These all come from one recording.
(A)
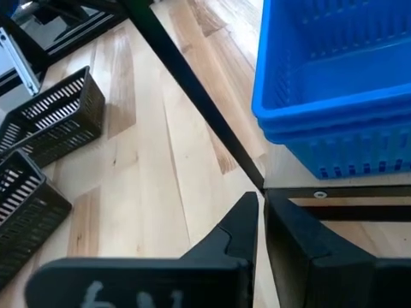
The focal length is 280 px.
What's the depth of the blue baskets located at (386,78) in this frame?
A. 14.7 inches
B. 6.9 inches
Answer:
B
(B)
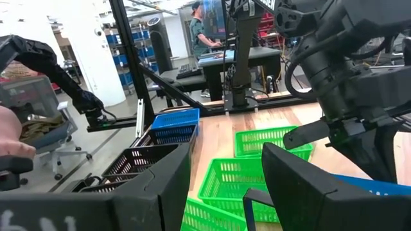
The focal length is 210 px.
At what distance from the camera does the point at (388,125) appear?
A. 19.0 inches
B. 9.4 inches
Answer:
B
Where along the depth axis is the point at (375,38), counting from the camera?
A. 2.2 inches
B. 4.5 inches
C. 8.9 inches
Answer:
C
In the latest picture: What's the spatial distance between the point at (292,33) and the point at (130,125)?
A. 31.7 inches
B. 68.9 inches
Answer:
A
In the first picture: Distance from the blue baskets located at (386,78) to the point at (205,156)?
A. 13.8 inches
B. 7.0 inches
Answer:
B
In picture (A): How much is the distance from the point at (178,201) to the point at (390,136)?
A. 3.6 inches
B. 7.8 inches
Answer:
B
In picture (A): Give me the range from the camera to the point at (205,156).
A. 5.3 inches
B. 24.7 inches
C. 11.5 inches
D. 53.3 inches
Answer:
C
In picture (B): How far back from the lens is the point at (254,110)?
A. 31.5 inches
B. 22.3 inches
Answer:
A
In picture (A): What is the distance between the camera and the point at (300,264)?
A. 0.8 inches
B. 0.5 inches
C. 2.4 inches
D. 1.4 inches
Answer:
C
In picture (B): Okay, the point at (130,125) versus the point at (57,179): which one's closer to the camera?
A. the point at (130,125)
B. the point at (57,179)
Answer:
A
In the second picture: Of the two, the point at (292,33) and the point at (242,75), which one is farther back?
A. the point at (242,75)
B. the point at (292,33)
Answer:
A
